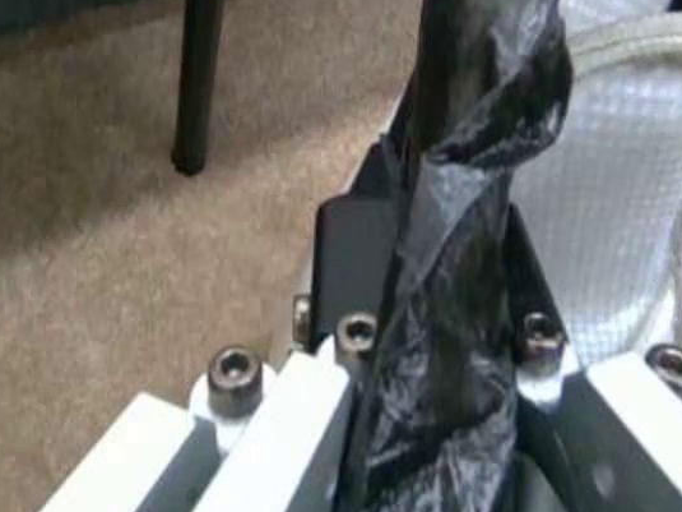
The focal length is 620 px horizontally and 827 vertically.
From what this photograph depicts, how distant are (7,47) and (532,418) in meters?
0.516

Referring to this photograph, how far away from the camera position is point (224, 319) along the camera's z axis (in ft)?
1.538

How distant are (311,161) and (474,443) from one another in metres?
0.465

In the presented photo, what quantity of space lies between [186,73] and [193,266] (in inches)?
4.44

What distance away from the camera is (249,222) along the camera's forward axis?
0.503 meters

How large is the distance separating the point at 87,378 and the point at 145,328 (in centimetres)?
4.5

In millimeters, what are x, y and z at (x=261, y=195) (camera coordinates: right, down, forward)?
(-66, -39, 516)

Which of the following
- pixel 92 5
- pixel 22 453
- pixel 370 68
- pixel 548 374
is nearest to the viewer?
pixel 548 374

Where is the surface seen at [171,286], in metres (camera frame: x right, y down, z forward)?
(-0.125, 0.015, 0.465)

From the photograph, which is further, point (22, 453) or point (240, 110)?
point (240, 110)

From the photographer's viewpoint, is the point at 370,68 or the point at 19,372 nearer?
the point at 19,372

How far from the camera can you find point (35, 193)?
0.457 meters

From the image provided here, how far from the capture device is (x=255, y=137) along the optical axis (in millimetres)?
534

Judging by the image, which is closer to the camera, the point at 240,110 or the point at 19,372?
the point at 19,372

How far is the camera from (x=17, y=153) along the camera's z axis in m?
0.463

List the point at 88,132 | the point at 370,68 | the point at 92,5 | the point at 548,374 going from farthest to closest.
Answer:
the point at 370,68 > the point at 88,132 > the point at 92,5 > the point at 548,374

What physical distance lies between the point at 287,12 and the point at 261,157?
0.134 metres

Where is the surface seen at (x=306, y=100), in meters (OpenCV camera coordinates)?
(-0.032, -0.109, 0.566)

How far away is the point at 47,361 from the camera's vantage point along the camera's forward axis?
42.1 centimetres

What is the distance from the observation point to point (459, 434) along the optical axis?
0.088 metres

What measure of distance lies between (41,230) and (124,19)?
0.169m

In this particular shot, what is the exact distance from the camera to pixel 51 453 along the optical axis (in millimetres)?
402

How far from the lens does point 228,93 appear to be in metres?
0.542
